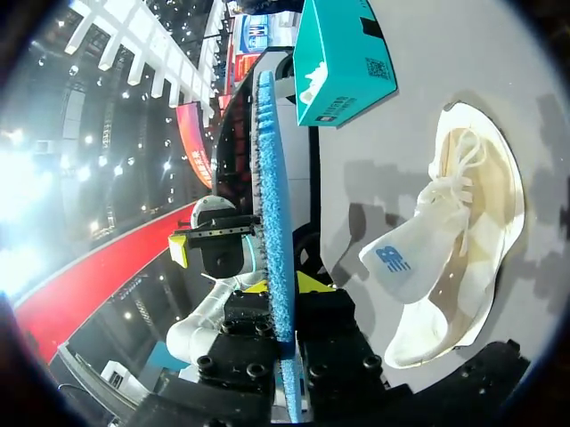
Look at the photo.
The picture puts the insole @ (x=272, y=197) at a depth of 7 cm.
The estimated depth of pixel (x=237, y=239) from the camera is 26 cm.
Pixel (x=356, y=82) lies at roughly 26 cm from the camera.
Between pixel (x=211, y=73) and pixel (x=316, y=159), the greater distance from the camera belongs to pixel (x=211, y=73).
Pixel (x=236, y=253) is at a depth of 27 cm.
